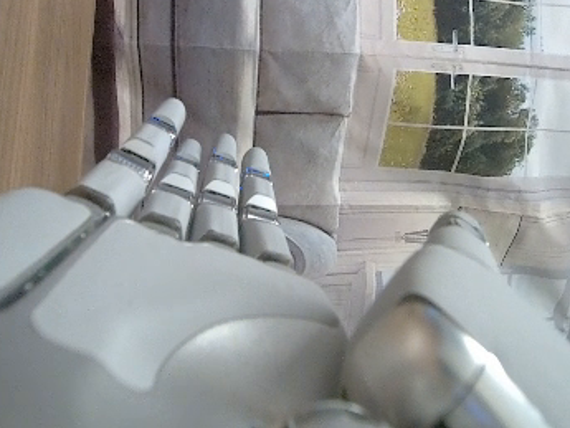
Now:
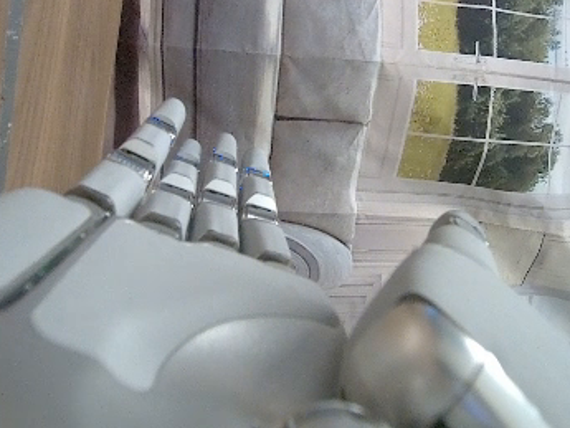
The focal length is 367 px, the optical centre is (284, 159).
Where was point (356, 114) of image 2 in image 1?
[336, 107]
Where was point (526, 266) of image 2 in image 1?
[504, 248]
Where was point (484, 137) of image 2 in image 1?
[463, 125]
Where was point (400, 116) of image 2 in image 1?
[380, 107]
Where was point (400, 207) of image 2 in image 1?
[383, 195]
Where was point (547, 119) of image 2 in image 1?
[523, 105]
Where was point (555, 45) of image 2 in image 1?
[531, 31]
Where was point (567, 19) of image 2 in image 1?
[542, 4]
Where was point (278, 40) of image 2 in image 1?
[256, 35]
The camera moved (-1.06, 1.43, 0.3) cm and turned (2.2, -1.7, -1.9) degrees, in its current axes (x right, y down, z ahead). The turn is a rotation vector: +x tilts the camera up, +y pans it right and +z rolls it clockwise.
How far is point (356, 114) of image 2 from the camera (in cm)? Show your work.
Match in image 1: (336, 107)
Lens distortion: small
Without the rotation = (336, 107) rotated by (-2.2, 1.7, 1.9) degrees = (348, 123)
Shift in y = 123 - 114 = 9 px, too small to triangulate
Estimated depth ~ 58.3 cm
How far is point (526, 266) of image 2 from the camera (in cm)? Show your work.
Match in image 1: (504, 248)
Lens distortion: small, but non-square pixels can throw off triangulation
Estimated depth ~ 67.5 cm
